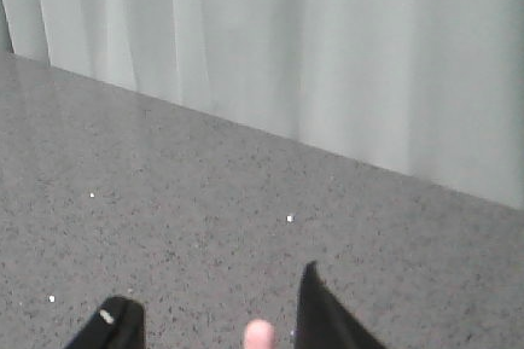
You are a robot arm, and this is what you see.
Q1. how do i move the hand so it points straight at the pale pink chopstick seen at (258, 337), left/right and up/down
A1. right by 1.2 centimeters / down by 3.2 centimeters

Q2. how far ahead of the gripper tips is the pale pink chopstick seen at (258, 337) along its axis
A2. approximately 4.4 centimeters

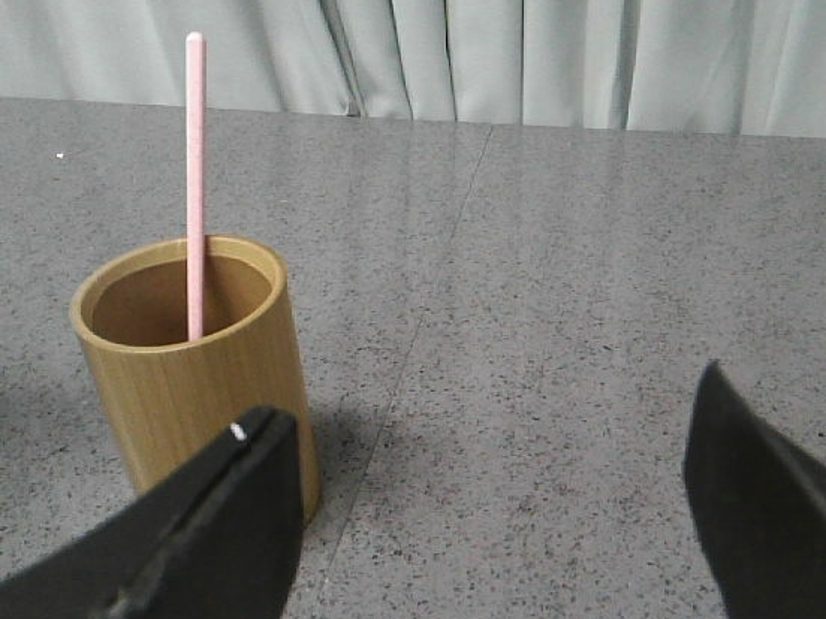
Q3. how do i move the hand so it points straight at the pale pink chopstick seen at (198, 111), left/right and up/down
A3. left by 11.8 centimeters / up by 1.8 centimeters

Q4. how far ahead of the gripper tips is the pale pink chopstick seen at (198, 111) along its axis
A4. approximately 20.6 centimeters

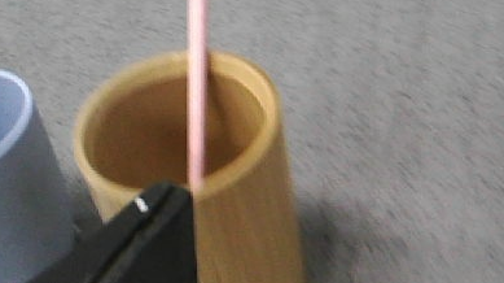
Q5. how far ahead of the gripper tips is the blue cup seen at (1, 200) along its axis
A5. approximately 15.0 centimeters

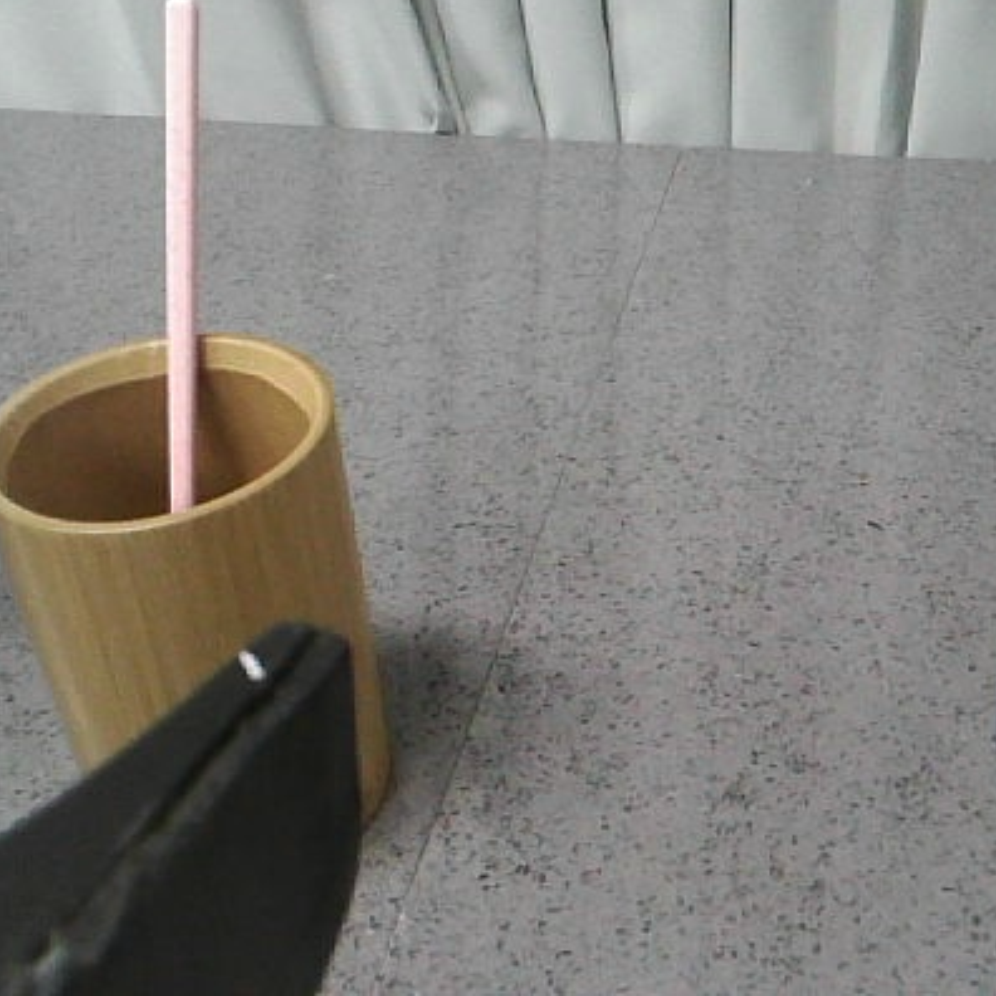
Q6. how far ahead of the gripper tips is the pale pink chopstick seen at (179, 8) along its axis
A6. approximately 20.0 centimeters

